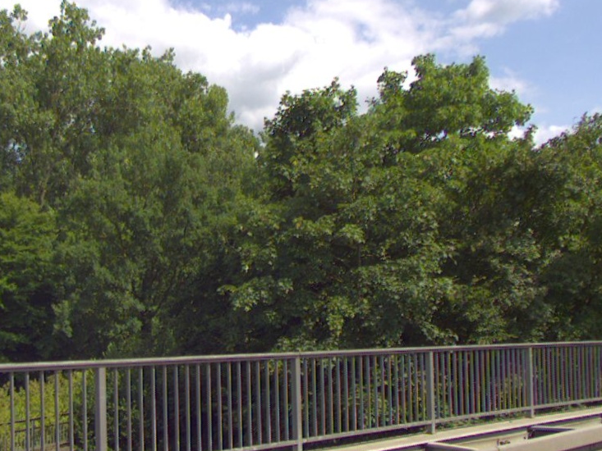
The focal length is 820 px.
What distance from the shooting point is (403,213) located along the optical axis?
21.2 metres

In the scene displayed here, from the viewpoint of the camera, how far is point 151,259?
34.8 metres

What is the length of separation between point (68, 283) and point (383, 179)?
57.2 feet

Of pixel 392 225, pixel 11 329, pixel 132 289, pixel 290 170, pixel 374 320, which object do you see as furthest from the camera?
pixel 11 329

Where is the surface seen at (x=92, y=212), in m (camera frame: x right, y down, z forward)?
(-8.99, -0.62, 34.71)

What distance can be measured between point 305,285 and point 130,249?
16.7 meters

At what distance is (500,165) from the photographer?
2085 centimetres

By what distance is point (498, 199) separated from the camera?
21.6 metres

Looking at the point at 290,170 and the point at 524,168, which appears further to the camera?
the point at 290,170

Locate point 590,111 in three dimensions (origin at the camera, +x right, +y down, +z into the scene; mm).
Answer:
(7508, -2872, 24695)

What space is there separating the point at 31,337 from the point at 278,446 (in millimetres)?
20080

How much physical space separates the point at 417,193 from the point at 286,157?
3900 mm

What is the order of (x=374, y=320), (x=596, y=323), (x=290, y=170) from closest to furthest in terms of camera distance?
(x=374, y=320) → (x=596, y=323) → (x=290, y=170)

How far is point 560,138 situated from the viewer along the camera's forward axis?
20594 mm

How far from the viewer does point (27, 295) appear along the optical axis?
34669mm

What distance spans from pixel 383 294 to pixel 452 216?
3.53m

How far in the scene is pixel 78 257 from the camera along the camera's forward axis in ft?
110

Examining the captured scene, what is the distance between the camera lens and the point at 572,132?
24.3 metres

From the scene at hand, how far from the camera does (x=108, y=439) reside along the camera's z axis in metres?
24.1

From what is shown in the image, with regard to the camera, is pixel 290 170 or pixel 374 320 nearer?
pixel 374 320

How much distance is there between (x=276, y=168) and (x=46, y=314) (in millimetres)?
15896

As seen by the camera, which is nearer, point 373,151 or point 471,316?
point 471,316

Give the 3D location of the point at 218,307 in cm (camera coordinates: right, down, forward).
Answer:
(-300, 286, 2977)
